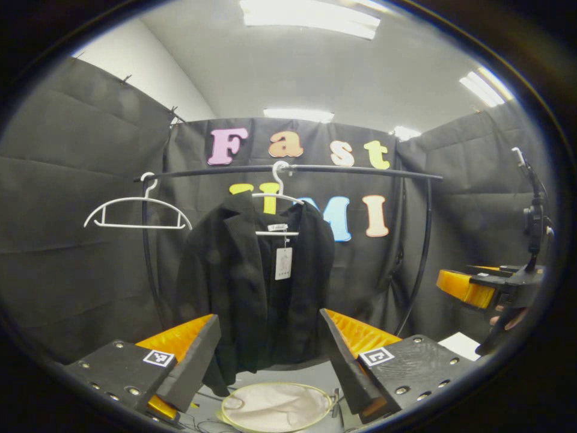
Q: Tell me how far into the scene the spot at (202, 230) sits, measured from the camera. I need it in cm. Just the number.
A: 34.8
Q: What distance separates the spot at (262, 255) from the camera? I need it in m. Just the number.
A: 0.477
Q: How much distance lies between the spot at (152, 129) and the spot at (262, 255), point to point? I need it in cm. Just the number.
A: 140.1
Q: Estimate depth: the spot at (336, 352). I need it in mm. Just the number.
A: 92
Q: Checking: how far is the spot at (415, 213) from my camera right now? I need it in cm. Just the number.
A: 97.5
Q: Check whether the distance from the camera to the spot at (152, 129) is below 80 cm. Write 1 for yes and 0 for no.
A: 0
